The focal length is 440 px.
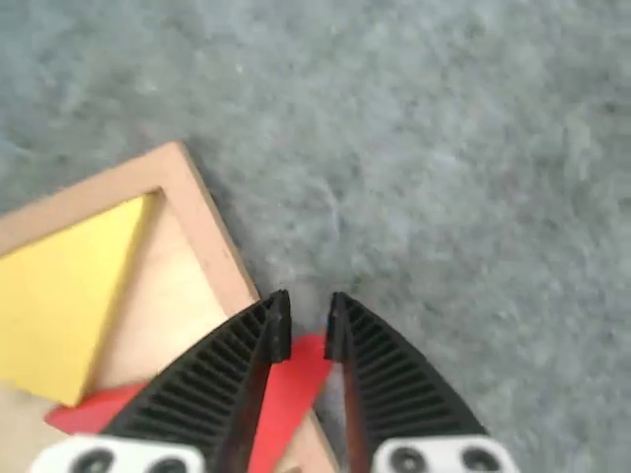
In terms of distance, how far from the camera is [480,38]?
0.13 m

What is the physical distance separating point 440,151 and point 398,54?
3.1 centimetres

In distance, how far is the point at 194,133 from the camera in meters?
0.13

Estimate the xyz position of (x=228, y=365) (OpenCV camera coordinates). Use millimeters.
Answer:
(-21, 27, 94)

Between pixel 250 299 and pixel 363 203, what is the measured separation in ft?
0.15

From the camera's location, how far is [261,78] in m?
0.13

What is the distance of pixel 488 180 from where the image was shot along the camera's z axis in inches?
5.36

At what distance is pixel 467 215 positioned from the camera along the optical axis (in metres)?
0.14

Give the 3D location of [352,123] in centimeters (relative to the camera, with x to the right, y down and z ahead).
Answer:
(0.8, -3.4, 13.3)

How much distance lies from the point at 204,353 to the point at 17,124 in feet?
0.30

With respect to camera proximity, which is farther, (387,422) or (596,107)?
(596,107)

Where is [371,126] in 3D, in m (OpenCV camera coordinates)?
(0.014, -0.033, 0.133)

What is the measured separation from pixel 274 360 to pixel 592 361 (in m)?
0.11

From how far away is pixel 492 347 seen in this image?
0.474 ft

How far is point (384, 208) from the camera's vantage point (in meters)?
0.14

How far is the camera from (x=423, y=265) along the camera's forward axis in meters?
0.14

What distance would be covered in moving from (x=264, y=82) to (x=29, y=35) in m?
0.07

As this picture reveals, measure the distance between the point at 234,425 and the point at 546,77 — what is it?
0.13 metres

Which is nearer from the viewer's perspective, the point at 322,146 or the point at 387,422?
the point at 387,422

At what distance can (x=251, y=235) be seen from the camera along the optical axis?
136 mm
